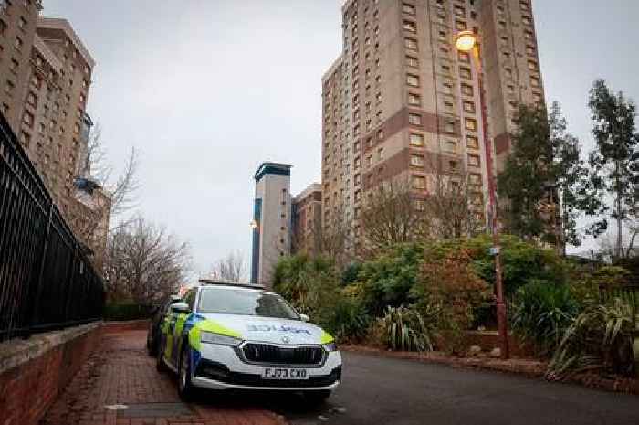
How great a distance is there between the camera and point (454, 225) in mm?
25328

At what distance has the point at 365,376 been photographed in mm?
8617

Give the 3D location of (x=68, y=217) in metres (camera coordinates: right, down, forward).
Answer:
(-9.08, 0.16, 16.41)

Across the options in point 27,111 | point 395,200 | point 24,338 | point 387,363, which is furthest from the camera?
point 27,111

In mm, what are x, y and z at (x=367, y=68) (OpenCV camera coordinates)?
(6687, -20125, 63406)

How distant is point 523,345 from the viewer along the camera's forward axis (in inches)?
393

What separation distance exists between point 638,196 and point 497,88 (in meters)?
37.7

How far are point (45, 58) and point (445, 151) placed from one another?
46.9 metres

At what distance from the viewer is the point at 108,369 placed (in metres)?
8.80

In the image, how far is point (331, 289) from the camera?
1734 centimetres

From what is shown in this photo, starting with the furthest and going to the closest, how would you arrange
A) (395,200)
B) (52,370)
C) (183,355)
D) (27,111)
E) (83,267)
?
(27,111) → (395,200) → (83,267) → (183,355) → (52,370)

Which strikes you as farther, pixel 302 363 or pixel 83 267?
pixel 83 267

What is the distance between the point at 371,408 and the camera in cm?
576

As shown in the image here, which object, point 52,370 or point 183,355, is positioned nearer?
point 52,370

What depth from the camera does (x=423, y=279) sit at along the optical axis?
12172 millimetres

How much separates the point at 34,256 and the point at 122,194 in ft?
53.8

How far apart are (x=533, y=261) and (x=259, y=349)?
1169 cm

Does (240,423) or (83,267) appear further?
(83,267)

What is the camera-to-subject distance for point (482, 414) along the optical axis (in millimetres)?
5320

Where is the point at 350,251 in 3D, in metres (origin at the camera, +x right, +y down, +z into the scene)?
(2.62, 3.36, 38.91)

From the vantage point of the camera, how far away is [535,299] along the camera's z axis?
955 centimetres

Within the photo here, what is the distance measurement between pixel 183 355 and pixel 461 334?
24.1 ft

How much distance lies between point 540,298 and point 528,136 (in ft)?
92.0
